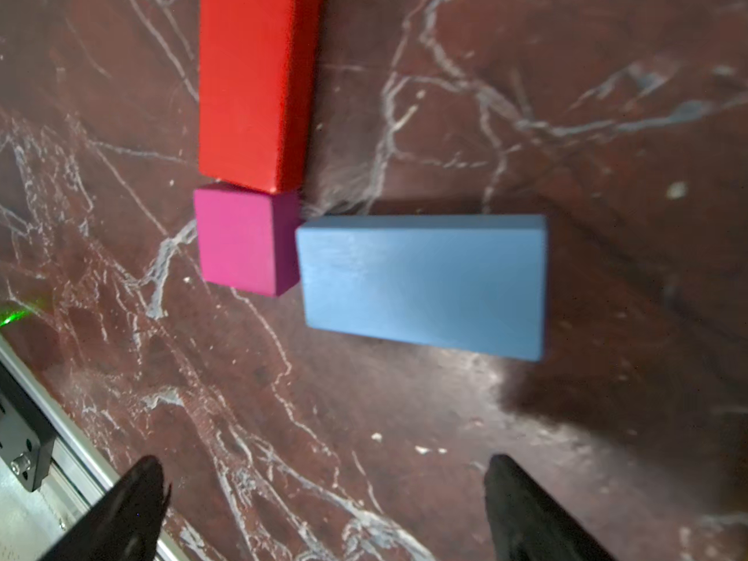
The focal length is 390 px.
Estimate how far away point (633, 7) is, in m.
0.07
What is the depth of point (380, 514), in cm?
14.2
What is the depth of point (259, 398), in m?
0.15
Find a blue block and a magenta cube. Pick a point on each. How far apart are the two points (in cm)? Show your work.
Blue block: at (429, 281), depth ≈ 9.4 cm
Magenta cube: at (248, 223), depth ≈ 11.5 cm
Gap in the image plane ≈ 5.0 cm
Depth gap = 11.5 - 9.4 = 2.1 cm
Distance = √(gap in the image plane² + depth gap²) = √(5.0² + 2.1²) = 5.4 cm
